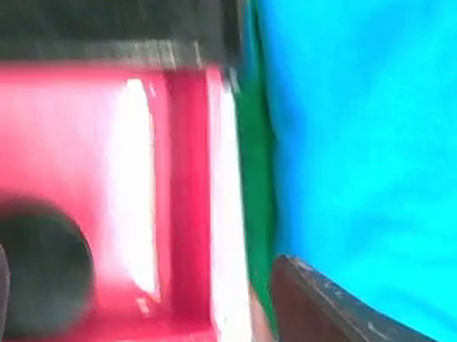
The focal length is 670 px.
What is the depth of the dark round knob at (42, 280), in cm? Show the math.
Real size ≈ 4.4 cm
Opposite edges: (6, 206), (66, 329)
Apparent size = √((66 - 6)² + (329 - 206)²) = 137 px
Depth = focal length × real size / apparent size = 670 × 4.4 / 137 = 21.5 cm
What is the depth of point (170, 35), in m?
0.194
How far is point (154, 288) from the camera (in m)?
0.242
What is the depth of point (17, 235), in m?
0.209
